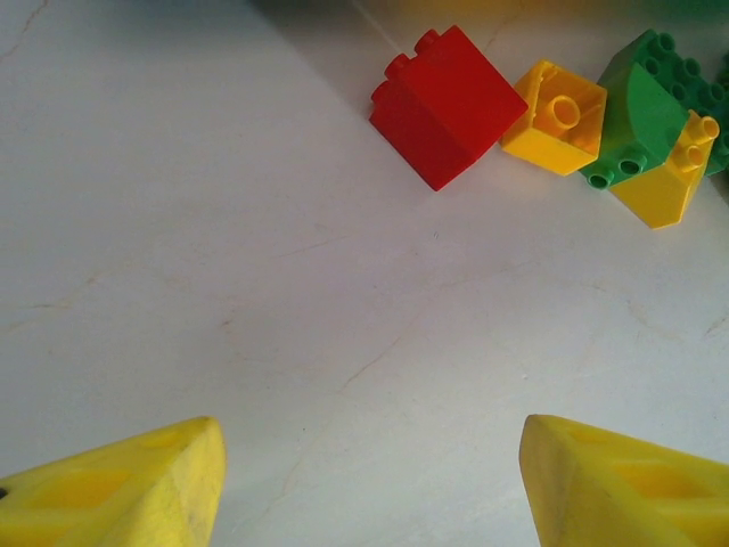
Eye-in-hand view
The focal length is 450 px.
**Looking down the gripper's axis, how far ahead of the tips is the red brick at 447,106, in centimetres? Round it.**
9 cm or so.

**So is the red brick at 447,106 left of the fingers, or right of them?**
My answer: right.

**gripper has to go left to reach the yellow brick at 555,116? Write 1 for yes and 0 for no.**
0

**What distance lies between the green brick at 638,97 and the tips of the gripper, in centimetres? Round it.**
Something like 16 cm.

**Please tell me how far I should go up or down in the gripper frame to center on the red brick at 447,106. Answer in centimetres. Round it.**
Move the gripper 6 cm up.

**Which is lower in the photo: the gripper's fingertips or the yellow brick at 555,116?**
The gripper's fingertips are lower in the photo.

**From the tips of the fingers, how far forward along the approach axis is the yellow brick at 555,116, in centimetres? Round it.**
About 11 cm along the axis.

